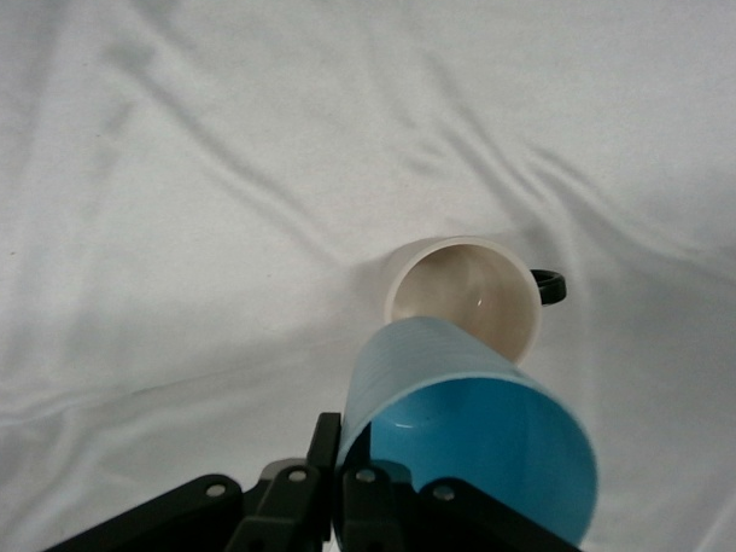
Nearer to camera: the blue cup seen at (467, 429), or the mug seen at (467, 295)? The blue cup is closer.
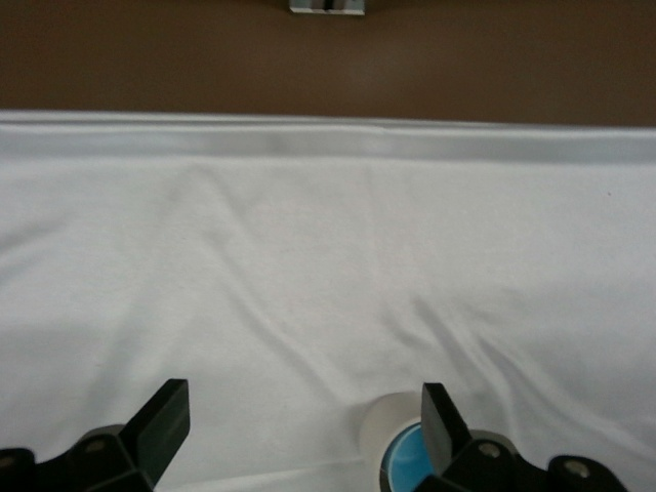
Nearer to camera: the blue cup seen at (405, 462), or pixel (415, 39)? The blue cup seen at (405, 462) is closer.
